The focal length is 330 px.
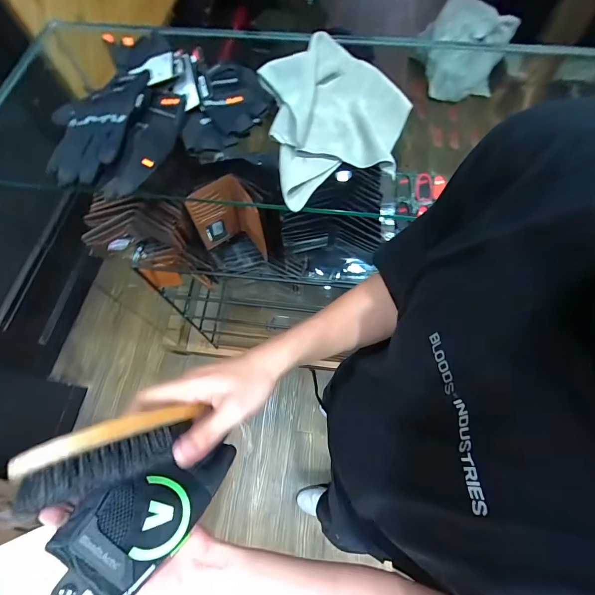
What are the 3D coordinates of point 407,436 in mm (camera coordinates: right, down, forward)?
(97, 122, 287)

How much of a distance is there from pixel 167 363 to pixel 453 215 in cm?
148.9

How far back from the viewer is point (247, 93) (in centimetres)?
50.8

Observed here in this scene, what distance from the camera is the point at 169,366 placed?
1.521 meters

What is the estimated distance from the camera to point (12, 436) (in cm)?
103.3

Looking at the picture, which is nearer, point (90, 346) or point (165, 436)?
point (165, 436)

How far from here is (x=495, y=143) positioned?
0.805ft

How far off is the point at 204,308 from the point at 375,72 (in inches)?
32.96

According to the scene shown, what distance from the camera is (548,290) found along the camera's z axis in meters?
0.185

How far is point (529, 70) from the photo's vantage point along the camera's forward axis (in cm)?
182.9

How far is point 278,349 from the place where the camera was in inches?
13.51

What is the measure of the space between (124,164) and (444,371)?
1.666 ft

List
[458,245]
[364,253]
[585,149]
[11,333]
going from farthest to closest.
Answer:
1. [11,333]
2. [364,253]
3. [458,245]
4. [585,149]

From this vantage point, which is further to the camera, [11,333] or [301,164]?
[11,333]

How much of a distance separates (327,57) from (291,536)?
61.70 inches

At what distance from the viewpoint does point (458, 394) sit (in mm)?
231

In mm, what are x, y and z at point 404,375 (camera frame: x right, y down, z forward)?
(98, 72, 300)

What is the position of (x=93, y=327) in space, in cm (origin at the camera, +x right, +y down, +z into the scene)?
(-97.6, 14.5, 156.9)

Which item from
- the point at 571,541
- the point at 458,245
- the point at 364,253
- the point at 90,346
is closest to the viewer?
the point at 571,541

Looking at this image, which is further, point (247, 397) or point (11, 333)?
point (11, 333)

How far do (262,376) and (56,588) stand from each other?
23.2 centimetres

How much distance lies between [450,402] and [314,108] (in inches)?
17.12

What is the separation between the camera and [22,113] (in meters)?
0.743
